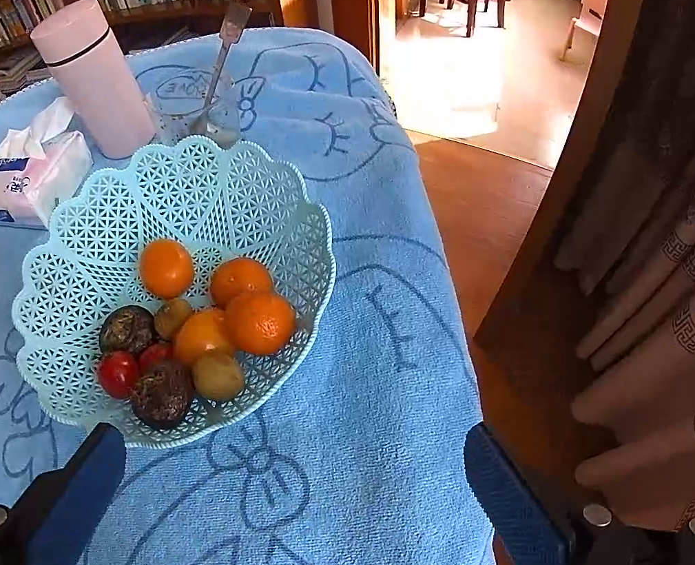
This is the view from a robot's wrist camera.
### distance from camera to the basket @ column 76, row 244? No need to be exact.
0.27 m

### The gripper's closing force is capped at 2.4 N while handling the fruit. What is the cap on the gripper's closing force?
2.4 N

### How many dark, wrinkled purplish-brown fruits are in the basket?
There are two dark, wrinkled fruits in the basket.

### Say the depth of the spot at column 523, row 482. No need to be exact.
0.08 m

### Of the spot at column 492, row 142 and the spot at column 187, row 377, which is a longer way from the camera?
the spot at column 492, row 142

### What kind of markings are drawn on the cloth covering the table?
It has dark blue line drawings, including closed eyes with lashes and bows.

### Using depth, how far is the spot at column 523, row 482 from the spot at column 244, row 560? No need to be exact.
0.18 m

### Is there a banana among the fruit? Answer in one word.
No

